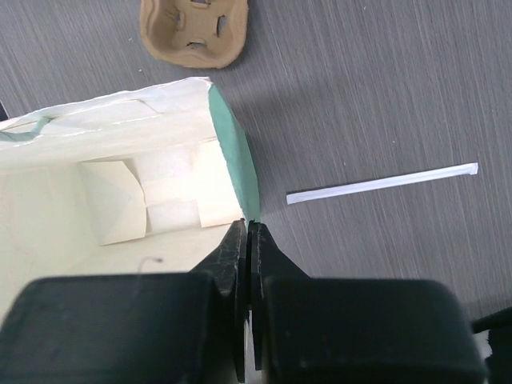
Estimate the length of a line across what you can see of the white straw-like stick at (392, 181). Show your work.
Actual span ≈ 24.2 cm
Opposite edges: (286, 198), (477, 168)
Apparent span = √((477 - 286)² + (198 - 168)²) = 193 px
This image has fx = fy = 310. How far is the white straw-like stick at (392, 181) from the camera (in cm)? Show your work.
Depth = focal length · actual span / apparent span = 310 · 24.2 / 193 = 38.9 cm
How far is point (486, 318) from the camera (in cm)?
43.2
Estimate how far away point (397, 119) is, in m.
0.373
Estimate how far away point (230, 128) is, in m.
0.140
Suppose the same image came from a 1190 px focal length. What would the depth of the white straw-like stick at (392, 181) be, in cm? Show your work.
Depth = focal length · actual span / apparent span = 1190 · 24.2 / 193 = 149.2 cm
